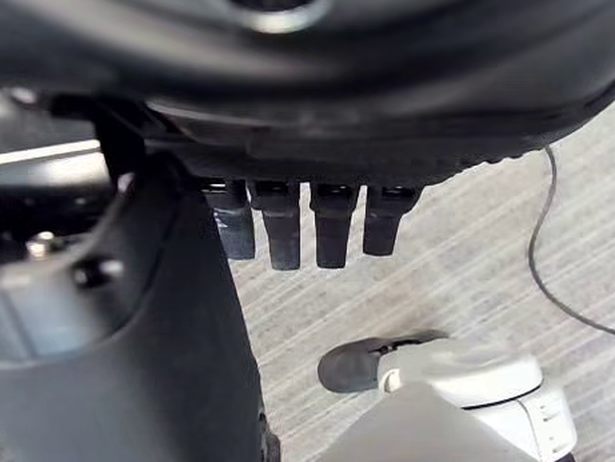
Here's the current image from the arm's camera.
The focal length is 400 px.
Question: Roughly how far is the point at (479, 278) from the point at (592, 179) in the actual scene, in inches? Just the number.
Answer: 7.6

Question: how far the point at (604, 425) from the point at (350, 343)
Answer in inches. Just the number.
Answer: 12.9

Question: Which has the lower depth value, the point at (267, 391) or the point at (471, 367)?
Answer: point at (471, 367)

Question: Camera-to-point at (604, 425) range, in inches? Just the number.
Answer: 18.9

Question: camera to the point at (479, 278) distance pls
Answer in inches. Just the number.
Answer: 20.7

